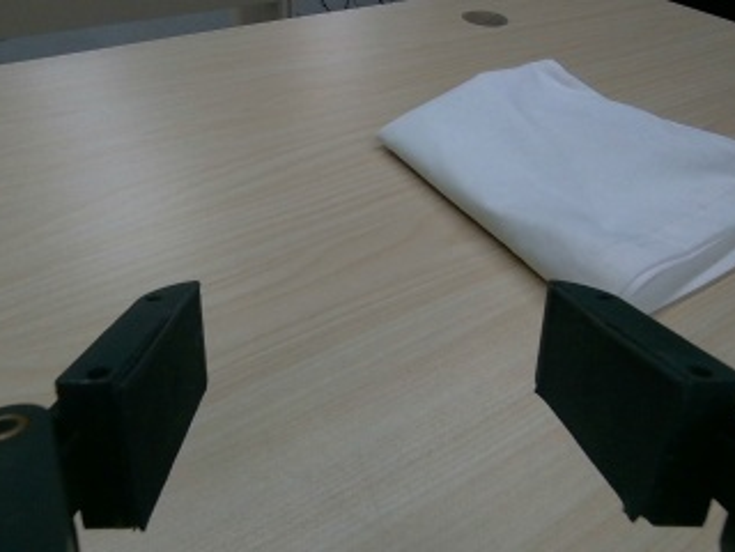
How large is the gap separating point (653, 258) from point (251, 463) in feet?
0.657

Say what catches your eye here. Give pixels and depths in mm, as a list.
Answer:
- towel (593, 178): 299 mm

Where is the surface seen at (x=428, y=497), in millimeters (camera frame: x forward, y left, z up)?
(181, -22, -80)

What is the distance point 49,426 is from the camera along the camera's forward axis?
2.38 inches

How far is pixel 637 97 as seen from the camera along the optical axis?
0.431 m

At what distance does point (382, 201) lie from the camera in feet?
0.989

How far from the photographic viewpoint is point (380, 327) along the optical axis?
23.3cm

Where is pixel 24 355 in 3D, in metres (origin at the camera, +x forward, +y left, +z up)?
(0.204, 0.149, -0.034)

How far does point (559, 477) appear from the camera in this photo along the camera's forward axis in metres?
0.191

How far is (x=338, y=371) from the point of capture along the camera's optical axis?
0.215m

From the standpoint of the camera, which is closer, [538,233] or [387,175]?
[538,233]

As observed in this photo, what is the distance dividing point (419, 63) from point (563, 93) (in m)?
0.146

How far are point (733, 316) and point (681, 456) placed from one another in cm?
22.9

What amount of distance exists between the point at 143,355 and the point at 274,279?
0.584 ft

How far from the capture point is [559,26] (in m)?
0.546

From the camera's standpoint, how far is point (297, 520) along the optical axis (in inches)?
6.72

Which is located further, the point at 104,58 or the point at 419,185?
the point at 104,58

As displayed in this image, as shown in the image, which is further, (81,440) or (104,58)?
(104,58)
